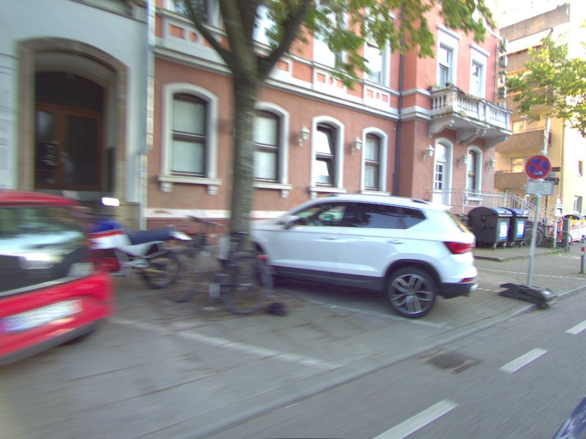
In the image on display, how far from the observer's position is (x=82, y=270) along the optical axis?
10.9 feet

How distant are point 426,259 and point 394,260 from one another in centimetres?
42

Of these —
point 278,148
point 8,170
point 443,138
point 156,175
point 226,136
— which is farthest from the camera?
point 443,138

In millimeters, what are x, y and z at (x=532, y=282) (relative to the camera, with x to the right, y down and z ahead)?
(4959, 1254, 7360)

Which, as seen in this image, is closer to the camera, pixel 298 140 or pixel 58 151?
pixel 58 151

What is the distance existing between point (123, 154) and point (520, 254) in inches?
451

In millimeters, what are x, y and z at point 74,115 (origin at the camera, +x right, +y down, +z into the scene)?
(-5337, -2453, 9086)

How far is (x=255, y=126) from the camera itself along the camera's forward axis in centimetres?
482

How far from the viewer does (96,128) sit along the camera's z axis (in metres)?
9.34

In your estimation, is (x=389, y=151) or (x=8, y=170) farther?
(x=389, y=151)

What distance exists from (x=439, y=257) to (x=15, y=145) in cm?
790

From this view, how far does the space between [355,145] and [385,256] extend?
7.90m

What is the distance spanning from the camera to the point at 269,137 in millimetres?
10792

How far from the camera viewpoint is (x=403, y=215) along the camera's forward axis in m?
5.14

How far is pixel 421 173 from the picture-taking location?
13.6 metres

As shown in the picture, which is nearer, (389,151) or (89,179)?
(89,179)

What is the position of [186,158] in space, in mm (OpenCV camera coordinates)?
(-2716, -1509, 9422)

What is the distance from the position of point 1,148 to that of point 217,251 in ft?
17.4

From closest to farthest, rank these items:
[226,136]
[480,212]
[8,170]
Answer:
1. [8,170]
2. [226,136]
3. [480,212]

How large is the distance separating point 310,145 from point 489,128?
8.74 metres

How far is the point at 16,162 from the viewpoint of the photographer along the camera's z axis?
721 cm

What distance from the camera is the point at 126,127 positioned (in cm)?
833

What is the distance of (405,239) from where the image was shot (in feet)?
16.4
